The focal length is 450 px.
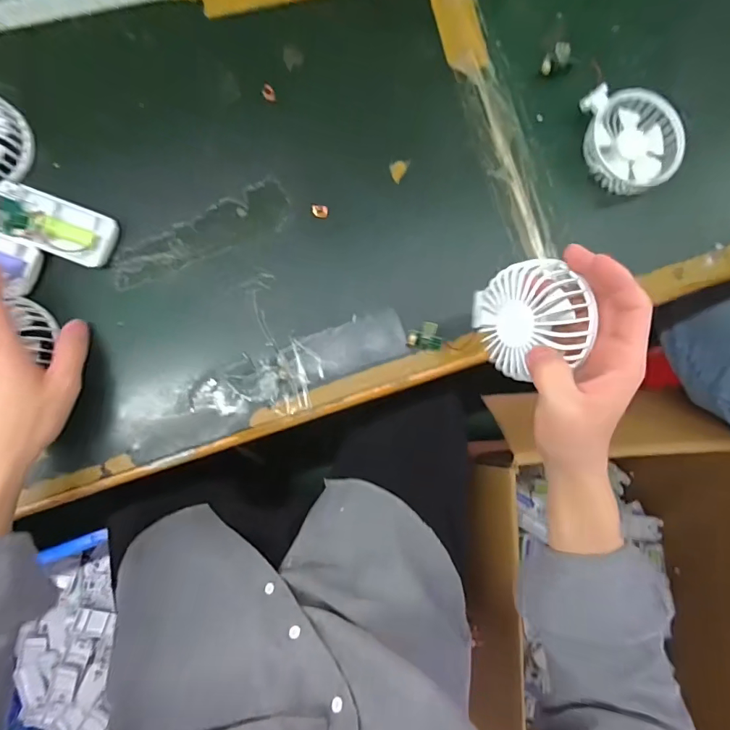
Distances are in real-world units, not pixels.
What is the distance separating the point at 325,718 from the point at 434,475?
1.105 feet

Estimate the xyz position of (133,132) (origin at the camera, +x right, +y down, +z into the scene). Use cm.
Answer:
(-20.2, -20.5, 43.0)

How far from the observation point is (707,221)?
44.7 centimetres

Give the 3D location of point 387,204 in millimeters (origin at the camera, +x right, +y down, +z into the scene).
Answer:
(23, -150, 433)

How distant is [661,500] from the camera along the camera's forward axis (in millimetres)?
844

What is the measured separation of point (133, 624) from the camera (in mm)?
469

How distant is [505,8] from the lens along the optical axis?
45.5cm

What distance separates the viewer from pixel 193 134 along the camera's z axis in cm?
43.9

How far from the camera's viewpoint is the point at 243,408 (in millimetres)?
415

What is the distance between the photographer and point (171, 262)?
1.398ft

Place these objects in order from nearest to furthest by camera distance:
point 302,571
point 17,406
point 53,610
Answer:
point 17,406
point 302,571
point 53,610

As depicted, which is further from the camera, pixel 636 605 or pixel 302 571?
pixel 302 571

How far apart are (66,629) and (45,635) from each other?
75 mm

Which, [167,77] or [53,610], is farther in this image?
[53,610]

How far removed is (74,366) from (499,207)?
0.399m

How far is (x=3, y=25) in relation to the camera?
0.440 meters

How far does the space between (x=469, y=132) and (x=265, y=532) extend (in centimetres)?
49.1

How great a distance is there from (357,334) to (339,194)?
13.2 cm

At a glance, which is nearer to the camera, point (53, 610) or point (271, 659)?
point (271, 659)

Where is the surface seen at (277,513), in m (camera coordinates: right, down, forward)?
(-0.110, 0.193, 0.585)

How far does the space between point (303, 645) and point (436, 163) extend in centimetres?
46.9

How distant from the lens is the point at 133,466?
0.412m

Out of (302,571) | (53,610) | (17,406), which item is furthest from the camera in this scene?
(53,610)
